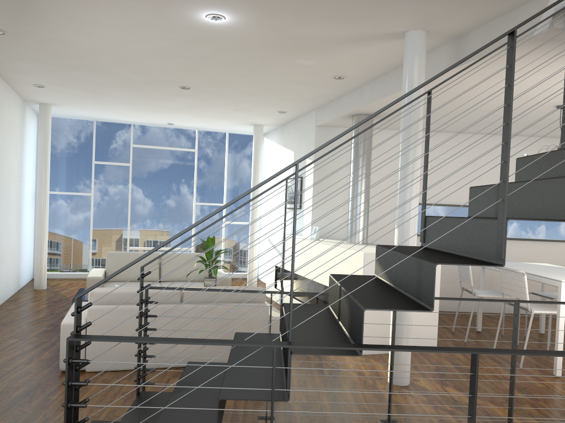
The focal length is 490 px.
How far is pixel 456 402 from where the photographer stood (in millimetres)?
3073

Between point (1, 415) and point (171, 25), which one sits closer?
point (1, 415)

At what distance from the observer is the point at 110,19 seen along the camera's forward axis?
331 centimetres

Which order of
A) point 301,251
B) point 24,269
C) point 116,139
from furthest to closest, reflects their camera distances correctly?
point 116,139
point 24,269
point 301,251

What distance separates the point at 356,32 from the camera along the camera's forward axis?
3352 millimetres

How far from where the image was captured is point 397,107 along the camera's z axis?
4691 mm

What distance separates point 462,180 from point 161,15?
4.19 m

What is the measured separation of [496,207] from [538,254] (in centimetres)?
436

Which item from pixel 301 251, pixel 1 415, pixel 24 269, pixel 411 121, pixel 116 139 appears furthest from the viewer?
pixel 116 139

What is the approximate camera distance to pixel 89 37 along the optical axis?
12.1ft

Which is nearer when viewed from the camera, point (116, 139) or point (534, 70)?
point (534, 70)

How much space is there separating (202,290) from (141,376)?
54 cm

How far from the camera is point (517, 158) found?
8.58 ft

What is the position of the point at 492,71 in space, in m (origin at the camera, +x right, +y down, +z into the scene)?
(1.48, -1.07, 3.43)

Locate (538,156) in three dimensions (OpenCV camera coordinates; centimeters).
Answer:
(126, -33, 242)

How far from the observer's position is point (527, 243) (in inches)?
238

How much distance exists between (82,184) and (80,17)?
4531 millimetres

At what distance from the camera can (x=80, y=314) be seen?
1703 mm

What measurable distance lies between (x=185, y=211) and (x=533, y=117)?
16.9 ft

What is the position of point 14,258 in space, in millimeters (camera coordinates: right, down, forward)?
(-3255, 411, 5944)

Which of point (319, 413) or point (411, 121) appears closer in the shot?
point (319, 413)

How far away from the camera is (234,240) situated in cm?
820

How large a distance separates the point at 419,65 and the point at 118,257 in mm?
4230
